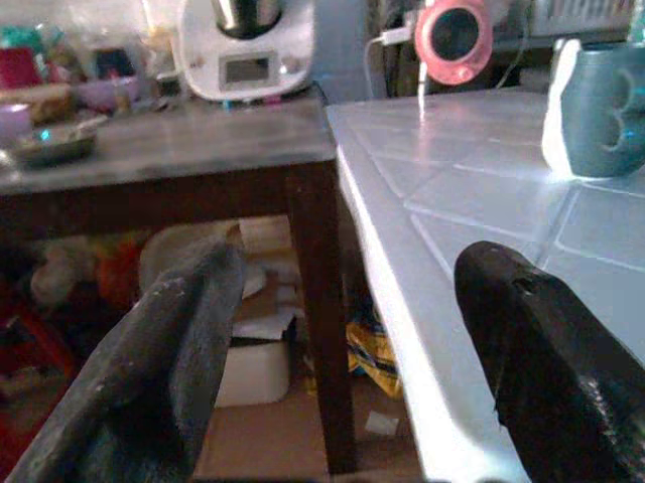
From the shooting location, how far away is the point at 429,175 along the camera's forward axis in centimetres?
35.9

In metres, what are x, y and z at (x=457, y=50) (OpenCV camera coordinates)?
(0.232, -0.336, 0.711)

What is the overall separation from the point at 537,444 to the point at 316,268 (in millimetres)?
522

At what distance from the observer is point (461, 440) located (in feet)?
0.42

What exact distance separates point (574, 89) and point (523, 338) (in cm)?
28.9

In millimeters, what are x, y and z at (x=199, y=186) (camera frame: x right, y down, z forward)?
(-159, -70, 514)

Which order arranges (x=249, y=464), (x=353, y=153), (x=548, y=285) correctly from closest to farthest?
1. (x=548, y=285)
2. (x=353, y=153)
3. (x=249, y=464)

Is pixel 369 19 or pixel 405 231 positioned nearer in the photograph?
pixel 405 231

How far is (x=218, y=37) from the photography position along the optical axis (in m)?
0.82

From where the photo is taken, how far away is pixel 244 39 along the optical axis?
32.36 inches

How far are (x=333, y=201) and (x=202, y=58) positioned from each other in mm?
494

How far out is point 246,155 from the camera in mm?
493

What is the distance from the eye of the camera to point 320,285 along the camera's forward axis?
1.984 ft

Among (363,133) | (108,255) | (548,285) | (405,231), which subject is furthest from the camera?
(108,255)

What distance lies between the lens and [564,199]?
28.3cm

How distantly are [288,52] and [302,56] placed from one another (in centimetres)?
3.0

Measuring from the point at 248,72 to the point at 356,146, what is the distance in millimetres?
439

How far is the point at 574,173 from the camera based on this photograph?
0.31 m

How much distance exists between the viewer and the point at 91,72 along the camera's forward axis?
98.6 centimetres

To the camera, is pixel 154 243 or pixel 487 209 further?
pixel 154 243

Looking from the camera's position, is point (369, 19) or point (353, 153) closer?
point (353, 153)

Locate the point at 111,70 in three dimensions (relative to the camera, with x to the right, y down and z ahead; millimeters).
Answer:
(-518, -416, 984)

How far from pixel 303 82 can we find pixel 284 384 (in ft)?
2.27
